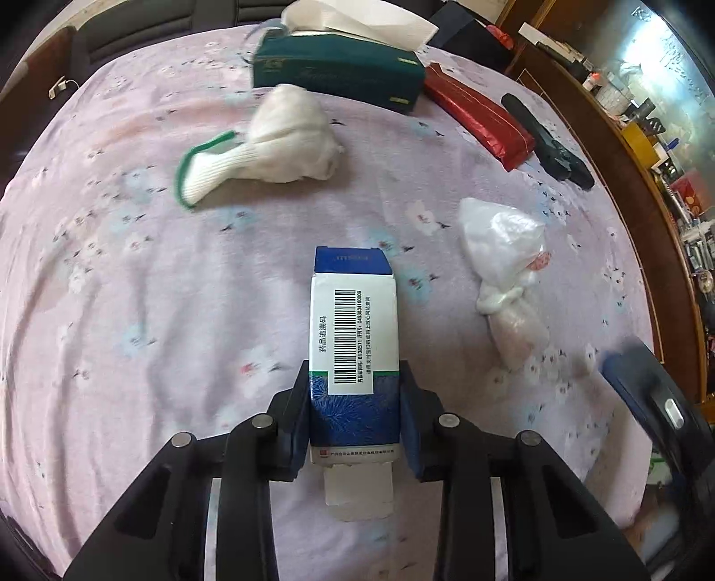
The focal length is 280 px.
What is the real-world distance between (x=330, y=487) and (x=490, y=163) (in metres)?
0.278

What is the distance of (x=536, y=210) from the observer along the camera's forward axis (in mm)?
212

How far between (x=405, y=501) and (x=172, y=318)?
163 mm

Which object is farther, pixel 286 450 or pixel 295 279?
pixel 295 279

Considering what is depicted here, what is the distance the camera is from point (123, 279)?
0.123 metres

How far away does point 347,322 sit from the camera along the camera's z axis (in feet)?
0.338

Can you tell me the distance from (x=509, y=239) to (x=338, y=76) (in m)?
0.181

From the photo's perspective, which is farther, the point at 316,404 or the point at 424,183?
the point at 424,183

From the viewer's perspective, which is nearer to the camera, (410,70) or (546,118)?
(410,70)

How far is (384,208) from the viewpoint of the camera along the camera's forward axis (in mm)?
172

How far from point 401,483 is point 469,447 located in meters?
0.085

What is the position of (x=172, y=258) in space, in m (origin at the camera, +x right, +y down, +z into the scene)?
(-0.108, -0.023, 0.134)

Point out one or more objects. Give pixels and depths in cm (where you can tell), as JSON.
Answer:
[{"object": "red packet", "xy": [481, 121], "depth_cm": 22.0}, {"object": "knotted plastic bag", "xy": [505, 273], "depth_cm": 13.4}, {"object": "bed", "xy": [112, 277]}, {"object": "floral bedsheet", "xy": [134, 286], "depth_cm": 12.4}, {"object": "green tissue box", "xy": [340, 74], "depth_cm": 16.7}, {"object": "blue-and-white medicine box", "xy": [354, 340], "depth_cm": 10.1}]

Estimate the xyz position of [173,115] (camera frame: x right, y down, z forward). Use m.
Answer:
(-0.152, -0.152, 0.152)

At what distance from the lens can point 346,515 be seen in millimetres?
90

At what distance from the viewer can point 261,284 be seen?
14.1 cm

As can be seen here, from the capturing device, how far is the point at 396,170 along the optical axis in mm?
184

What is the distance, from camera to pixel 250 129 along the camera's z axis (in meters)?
0.126
